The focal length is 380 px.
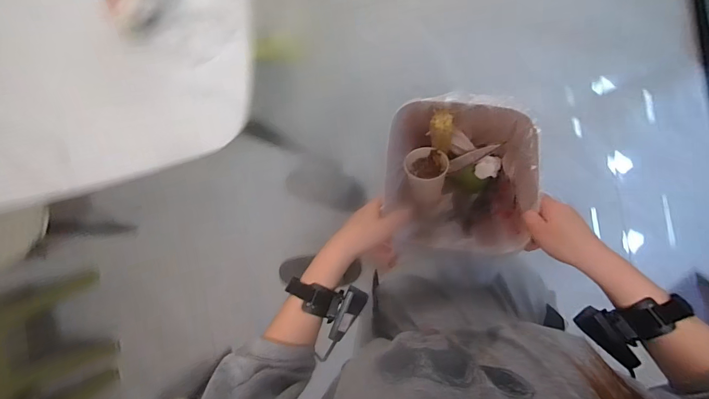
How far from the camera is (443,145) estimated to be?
60.0 cm

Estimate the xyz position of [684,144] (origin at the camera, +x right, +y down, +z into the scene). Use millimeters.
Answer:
(1262, -212, 1451)

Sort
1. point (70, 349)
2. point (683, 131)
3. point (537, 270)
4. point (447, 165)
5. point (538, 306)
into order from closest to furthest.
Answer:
point (538, 306), point (447, 165), point (537, 270), point (683, 131), point (70, 349)

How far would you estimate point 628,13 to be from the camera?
1.605 metres

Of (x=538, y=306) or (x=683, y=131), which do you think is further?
(x=683, y=131)

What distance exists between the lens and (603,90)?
5.616 feet

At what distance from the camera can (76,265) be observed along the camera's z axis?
1.526 meters

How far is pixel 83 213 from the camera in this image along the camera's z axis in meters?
1.432

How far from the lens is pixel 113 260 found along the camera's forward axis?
5.284 ft

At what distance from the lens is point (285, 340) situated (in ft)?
1.469

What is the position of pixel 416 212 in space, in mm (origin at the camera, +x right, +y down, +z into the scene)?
(107, 22, 659)

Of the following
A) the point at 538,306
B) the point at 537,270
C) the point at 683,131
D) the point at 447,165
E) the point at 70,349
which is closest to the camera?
the point at 538,306

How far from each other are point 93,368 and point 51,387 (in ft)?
0.495

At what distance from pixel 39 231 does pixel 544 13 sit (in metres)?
2.324

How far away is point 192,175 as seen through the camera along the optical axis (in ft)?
4.803

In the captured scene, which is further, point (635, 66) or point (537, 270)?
point (635, 66)

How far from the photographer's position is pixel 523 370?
30.1 cm

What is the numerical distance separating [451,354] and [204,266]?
1.443 m

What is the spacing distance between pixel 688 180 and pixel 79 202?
2.322m

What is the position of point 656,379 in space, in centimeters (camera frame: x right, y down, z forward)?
(33.3, 19.9, 41.8)

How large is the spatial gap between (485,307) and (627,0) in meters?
1.774

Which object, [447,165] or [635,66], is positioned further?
[635,66]

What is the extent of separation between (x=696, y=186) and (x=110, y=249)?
7.684 ft
